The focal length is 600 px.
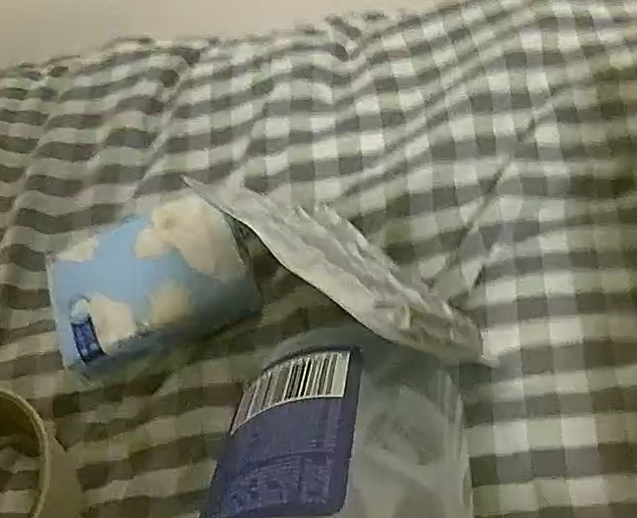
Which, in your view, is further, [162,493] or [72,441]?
[72,441]

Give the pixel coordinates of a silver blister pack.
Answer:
[345, 268]

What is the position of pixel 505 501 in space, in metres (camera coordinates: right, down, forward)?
(0.048, 0.059, 0.138)

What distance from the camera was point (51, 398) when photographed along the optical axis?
0.657ft

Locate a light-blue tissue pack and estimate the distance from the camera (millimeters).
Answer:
(154,297), 195 millimeters

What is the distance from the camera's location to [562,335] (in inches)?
6.77

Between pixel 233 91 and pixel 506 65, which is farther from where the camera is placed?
pixel 233 91

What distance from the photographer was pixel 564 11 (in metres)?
0.24

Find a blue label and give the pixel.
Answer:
[284,457]

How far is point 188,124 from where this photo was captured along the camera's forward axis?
26.0 cm

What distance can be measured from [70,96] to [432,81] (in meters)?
0.17

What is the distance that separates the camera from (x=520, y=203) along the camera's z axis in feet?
0.67

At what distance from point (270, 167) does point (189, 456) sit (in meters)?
0.12

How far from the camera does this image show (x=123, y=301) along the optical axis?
0.20 m

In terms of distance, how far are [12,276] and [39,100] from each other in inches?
4.26

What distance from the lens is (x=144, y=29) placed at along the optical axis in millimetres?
336

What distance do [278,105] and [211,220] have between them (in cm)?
7.3

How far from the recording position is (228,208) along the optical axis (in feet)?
0.54

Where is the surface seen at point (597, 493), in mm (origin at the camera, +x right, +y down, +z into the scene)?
(72, 56, 134)

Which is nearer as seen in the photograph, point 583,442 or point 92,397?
point 583,442
